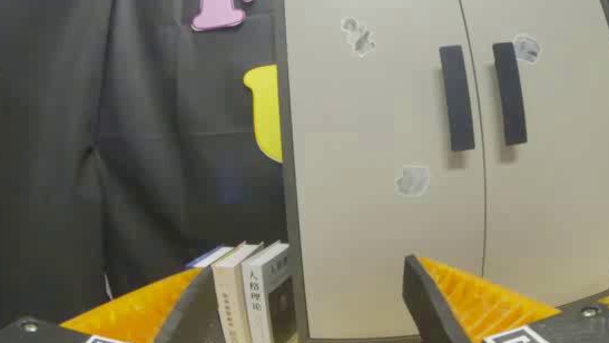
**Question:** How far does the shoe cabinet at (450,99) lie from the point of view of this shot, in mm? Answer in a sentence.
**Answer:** In camera coordinates, the shoe cabinet at (450,99) has a depth of 434 mm.

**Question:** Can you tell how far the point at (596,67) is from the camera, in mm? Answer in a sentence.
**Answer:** The camera sees the point at (596,67) at a depth of 412 mm.

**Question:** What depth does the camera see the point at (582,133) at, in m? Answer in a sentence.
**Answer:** Along the camera's viewing axis, the point at (582,133) is 0.431 m out.

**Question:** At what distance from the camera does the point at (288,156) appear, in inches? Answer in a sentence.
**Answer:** The point at (288,156) lies at roughly 20.4 in from the camera.

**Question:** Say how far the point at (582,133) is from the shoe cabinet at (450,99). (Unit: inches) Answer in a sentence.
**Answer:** As the crow flies, the point at (582,133) to the shoe cabinet at (450,99) is 9.7 in.

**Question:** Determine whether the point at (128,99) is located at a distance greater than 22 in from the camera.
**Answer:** yes

